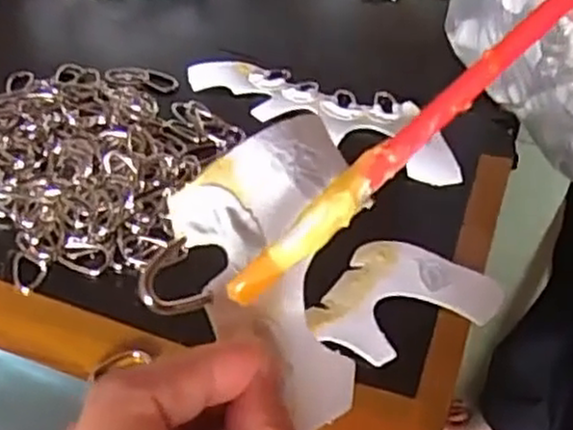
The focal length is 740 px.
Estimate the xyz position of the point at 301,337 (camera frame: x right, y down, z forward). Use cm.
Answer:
(0.4, 3.5, 21.2)

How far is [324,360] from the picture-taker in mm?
219

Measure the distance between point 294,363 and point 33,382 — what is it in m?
0.227

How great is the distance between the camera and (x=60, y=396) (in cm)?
37.9

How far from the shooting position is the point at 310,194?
0.226m

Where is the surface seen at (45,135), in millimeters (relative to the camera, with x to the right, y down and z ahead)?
(-165, -55, 508)

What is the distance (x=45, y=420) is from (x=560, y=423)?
94.3 centimetres

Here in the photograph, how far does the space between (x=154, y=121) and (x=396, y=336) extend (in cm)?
24.3

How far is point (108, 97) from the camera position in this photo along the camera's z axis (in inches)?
21.14

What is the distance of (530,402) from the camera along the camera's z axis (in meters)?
1.122

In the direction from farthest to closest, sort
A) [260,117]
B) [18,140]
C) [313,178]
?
[260,117], [18,140], [313,178]

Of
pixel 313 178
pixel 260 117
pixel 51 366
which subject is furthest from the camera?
pixel 260 117

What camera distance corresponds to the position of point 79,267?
44.9 cm

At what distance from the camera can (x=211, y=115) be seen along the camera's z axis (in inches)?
21.82

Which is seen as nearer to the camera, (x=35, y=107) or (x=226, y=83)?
(x=35, y=107)

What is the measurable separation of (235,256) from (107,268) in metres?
0.266

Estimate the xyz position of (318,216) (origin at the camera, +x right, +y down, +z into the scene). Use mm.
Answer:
(8, 0, 182)

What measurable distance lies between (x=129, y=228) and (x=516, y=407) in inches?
33.36

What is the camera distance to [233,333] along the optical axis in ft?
0.640

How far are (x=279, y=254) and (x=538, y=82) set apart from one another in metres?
0.391

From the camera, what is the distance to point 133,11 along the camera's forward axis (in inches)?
26.43

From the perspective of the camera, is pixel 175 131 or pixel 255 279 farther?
pixel 175 131

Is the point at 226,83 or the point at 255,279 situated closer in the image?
the point at 255,279
